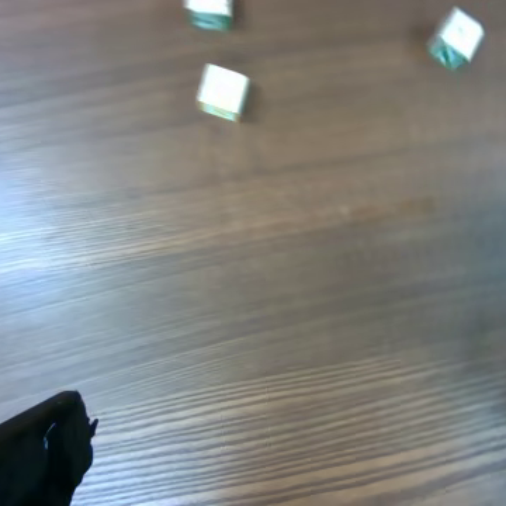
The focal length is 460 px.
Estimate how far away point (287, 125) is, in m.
0.395
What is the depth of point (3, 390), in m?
0.367
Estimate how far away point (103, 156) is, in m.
0.371
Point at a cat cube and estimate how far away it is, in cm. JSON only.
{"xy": [456, 41], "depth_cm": 38.7}
